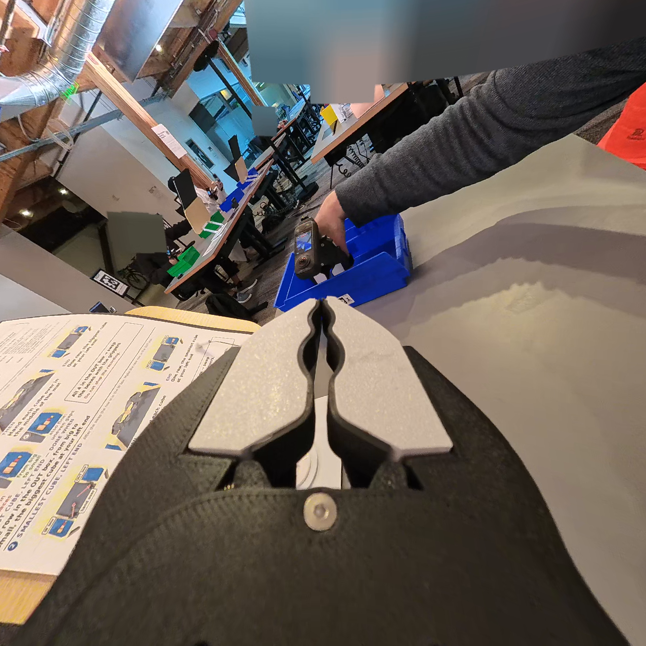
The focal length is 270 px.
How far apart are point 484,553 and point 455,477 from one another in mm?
15

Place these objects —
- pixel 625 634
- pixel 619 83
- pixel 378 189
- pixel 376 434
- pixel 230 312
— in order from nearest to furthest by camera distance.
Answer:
1. pixel 376 434
2. pixel 625 634
3. pixel 619 83
4. pixel 378 189
5. pixel 230 312

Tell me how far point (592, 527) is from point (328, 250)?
0.477 metres

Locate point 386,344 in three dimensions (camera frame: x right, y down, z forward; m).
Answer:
(0.022, 0.007, 0.095)

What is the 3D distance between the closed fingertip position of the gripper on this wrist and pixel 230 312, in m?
2.612

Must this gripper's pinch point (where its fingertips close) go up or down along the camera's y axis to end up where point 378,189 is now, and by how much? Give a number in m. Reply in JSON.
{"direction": "up", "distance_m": 0.223}

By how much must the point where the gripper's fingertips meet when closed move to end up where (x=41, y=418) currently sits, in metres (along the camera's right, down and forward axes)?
(-0.318, 0.118, 0.164)

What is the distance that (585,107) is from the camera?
330mm

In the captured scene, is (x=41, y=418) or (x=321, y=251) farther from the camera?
(x=321, y=251)

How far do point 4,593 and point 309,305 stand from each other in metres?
0.350

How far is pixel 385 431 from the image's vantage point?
0.067 metres

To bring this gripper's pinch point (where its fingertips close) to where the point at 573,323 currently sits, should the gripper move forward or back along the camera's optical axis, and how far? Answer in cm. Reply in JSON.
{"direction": "forward", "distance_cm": 18.2}

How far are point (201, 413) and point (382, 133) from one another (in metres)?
1.925

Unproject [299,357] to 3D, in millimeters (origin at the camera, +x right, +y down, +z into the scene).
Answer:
(-8, 11, 89)

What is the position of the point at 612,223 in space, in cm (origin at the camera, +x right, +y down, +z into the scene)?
(39.0, -13.4, 36.6)

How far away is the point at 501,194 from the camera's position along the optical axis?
1.740 ft

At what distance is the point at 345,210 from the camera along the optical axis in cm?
51.5

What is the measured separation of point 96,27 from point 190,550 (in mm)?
4718

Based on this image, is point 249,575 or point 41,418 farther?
point 41,418

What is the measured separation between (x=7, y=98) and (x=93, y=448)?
4.275 metres

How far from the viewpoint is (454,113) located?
40.3 centimetres

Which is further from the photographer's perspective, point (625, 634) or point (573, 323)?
point (573, 323)

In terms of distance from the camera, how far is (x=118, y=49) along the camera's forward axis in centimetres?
330.8

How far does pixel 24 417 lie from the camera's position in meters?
0.306

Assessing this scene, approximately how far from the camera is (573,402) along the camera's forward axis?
0.282m

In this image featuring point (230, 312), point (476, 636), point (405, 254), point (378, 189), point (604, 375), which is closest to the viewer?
point (476, 636)

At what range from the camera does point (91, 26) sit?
2.749 meters
